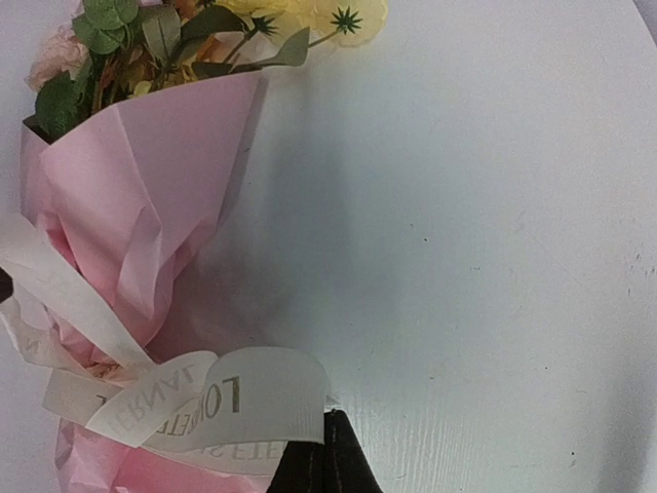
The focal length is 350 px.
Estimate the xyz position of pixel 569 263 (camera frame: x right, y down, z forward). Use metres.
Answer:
(0.188, 0.012, 0.222)

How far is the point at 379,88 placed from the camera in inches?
9.56

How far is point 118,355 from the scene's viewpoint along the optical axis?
14.0cm

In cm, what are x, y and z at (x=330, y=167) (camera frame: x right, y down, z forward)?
(0.6, -5.3, 23.3)

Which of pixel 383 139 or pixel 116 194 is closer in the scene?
pixel 116 194

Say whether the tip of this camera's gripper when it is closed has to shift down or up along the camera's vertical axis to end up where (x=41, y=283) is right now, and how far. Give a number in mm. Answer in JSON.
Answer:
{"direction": "up", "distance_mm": 35}

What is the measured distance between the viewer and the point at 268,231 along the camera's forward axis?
22.7cm

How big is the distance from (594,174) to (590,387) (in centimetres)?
17.5

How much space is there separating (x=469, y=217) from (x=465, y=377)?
109 millimetres

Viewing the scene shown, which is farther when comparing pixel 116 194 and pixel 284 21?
pixel 284 21

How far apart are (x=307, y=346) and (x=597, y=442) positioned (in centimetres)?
25.8

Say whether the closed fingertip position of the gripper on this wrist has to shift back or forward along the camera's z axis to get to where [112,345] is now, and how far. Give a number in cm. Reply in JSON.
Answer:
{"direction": "forward", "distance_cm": 4.5}

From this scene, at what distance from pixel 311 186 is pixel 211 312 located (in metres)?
0.105

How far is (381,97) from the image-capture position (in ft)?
0.793

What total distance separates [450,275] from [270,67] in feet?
0.661

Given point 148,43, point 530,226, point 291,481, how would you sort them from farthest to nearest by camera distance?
point 530,226 > point 148,43 > point 291,481

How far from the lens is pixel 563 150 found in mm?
236

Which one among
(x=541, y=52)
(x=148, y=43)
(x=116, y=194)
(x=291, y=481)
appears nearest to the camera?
(x=291, y=481)

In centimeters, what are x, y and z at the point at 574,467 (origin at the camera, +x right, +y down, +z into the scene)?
(20.5, 17.9, 19.6)

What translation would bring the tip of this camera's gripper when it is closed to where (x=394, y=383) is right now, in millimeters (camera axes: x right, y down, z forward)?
(45, 36, 118)

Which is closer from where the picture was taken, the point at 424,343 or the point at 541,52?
the point at 424,343

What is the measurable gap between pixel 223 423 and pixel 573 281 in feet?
0.839

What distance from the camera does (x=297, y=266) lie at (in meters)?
0.224

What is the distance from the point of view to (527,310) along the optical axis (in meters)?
0.218

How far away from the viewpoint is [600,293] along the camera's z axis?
0.716 ft

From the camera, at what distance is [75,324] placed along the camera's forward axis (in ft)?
0.430

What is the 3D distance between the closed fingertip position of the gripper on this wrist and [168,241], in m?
0.101
